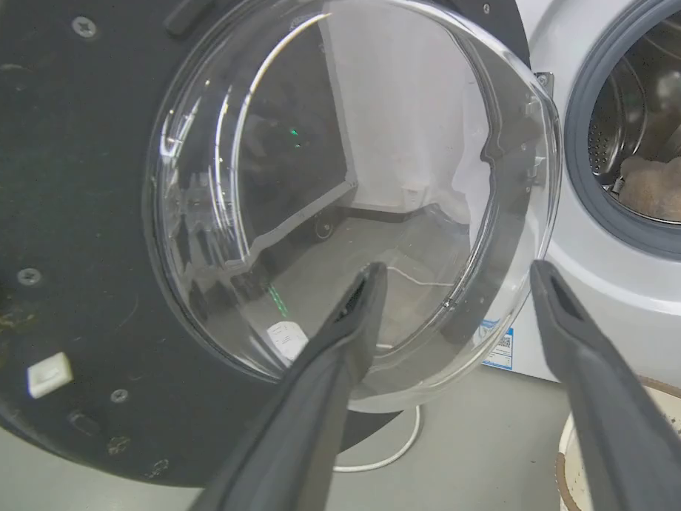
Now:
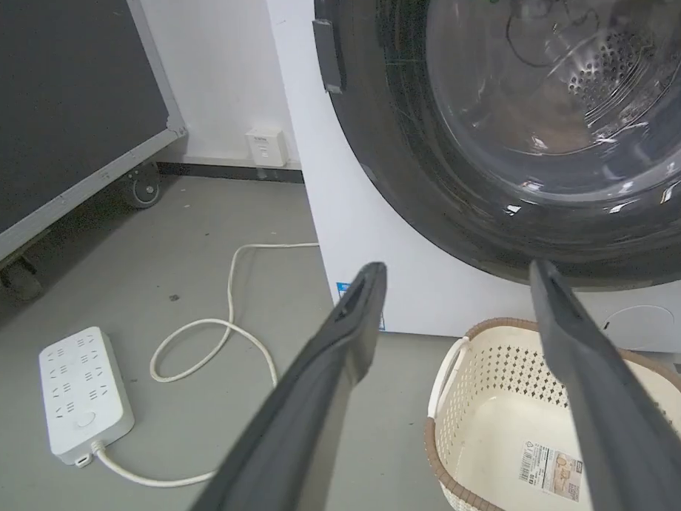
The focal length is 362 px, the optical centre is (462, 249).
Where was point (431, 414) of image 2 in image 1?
[562, 450]
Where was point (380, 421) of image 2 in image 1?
[503, 453]
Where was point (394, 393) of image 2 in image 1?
[518, 430]
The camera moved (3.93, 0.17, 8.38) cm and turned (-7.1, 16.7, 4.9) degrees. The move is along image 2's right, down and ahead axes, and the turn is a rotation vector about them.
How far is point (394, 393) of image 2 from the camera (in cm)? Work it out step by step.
Match in image 1: (518, 430)
Lens distortion: small
Without the rotation = (518, 430) rotated by (7.1, -16.7, -4.9) degrees = (424, 375)
Disparity in x = 424 - 394 = 30 px
Pixels from centre = 424 - 462 = -38 px
Depth = (focal length × move right - pixels from centre × move ahead) / disparity = (362 × 3.93 - (-38) × 8.38) / 30 = (1422.66 - (-318.44)) / 30 = 1741.1 / 30 = 58.0 cm
